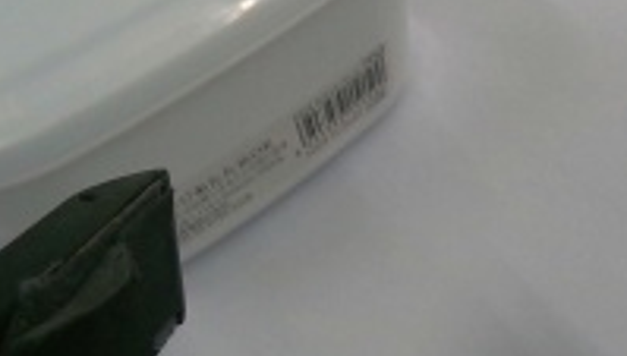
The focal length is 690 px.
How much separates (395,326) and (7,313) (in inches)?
3.81

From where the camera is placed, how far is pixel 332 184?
0.563 feet

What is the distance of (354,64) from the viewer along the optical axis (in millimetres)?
150

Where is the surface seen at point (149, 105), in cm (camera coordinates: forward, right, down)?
(11.7, -2.6, -1.2)

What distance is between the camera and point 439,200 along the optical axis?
0.16 meters

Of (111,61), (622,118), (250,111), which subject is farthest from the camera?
(622,118)

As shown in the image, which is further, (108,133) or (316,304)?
(316,304)

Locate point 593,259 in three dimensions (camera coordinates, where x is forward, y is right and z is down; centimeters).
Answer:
(14.8, 6.4, 1.9)

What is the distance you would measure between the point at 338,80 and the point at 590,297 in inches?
2.89

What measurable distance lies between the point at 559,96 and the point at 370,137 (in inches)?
2.01

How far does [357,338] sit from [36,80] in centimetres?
8.1

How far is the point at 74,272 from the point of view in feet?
0.24

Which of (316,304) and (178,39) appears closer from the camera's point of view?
(178,39)

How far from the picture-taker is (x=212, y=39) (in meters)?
0.12

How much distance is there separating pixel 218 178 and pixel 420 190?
49mm

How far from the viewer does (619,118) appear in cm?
16.6

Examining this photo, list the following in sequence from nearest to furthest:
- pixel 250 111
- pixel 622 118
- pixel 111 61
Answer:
pixel 111 61 < pixel 250 111 < pixel 622 118

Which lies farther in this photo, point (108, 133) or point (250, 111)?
point (250, 111)

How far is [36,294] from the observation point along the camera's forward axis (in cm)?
6.9

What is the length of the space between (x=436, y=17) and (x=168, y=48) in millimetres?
102

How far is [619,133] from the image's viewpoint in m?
0.16

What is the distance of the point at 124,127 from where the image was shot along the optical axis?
11.7cm

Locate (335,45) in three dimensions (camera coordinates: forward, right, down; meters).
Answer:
(0.141, 0.005, -0.027)
